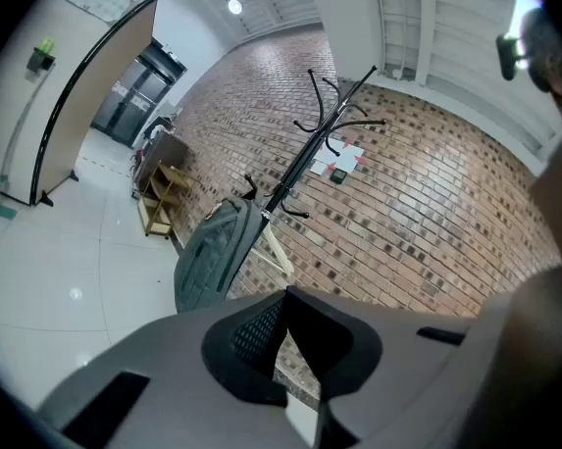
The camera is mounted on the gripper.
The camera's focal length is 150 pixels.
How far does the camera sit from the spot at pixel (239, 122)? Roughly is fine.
I'd estimate 1.38 metres.
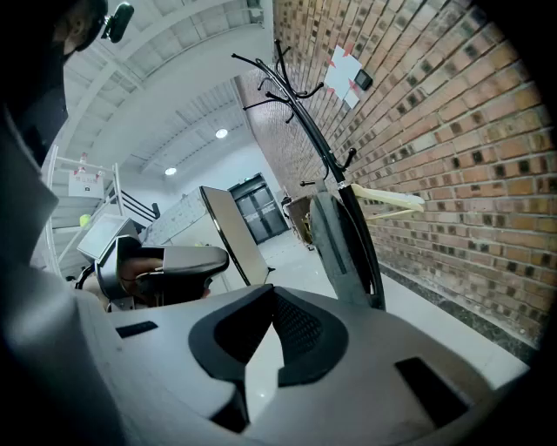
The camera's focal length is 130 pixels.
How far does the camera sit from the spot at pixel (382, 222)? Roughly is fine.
I'd estimate 0.82 metres.
